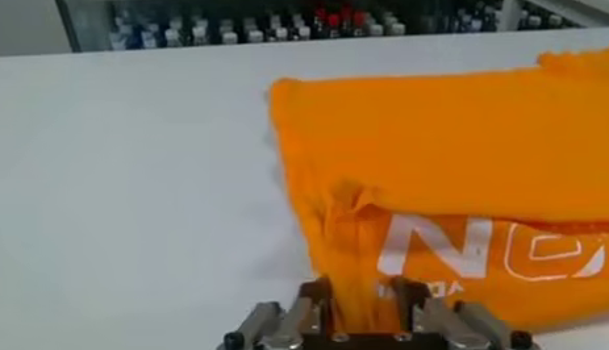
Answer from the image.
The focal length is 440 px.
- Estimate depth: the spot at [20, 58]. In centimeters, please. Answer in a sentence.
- In this image, the depth of the spot at [20, 58] is roughly 51.3 centimeters.
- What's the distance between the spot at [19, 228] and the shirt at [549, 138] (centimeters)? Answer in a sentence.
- The distance separating the spot at [19, 228] and the shirt at [549, 138] is roughly 40.7 centimeters.
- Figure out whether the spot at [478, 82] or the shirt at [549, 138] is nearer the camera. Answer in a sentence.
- Comparing the shirt at [549, 138] and the spot at [478, 82], the smaller distance from the camera belongs to the shirt at [549, 138].
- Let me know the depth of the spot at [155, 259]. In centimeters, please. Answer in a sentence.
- The spot at [155, 259] sits 26.4 centimeters from the camera.
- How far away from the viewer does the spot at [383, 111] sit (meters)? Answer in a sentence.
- Looking through the camera, the spot at [383, 111] is about 0.402 meters away.
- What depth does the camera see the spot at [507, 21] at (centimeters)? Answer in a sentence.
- The distance between the lens and the spot at [507, 21] is 114.8 centimeters.
